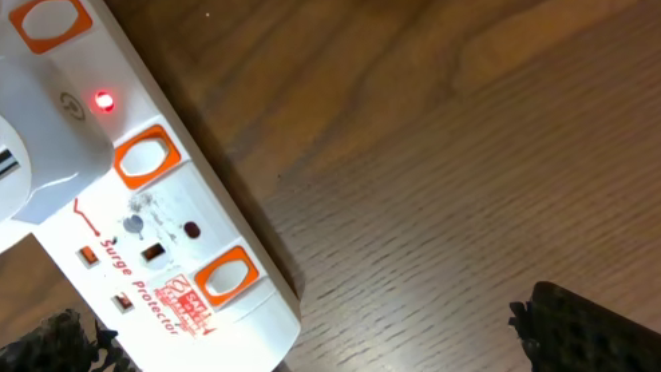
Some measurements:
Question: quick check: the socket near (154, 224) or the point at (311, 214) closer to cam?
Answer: The socket near (154, 224)

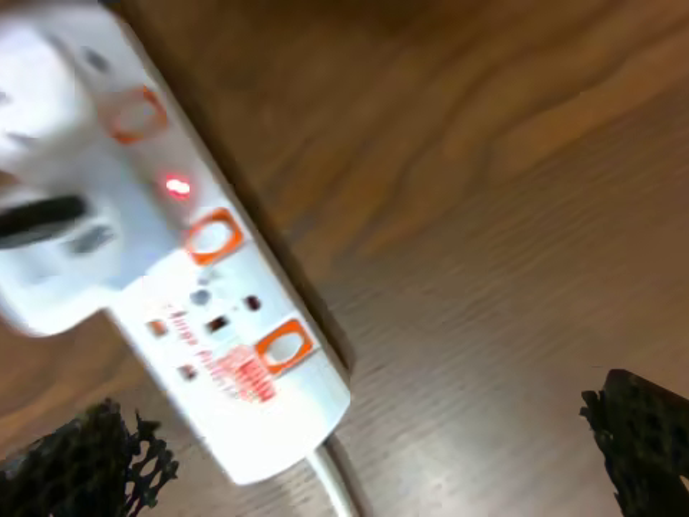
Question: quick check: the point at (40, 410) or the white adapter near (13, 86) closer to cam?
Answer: The white adapter near (13, 86)

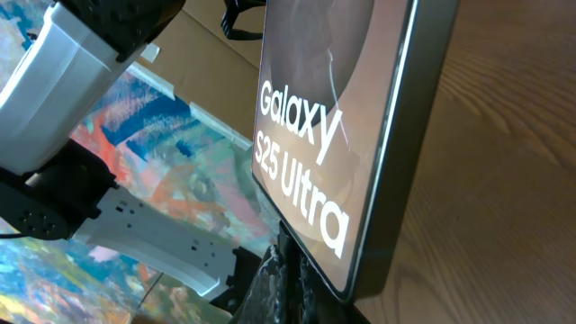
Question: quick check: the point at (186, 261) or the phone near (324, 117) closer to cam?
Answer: The phone near (324, 117)

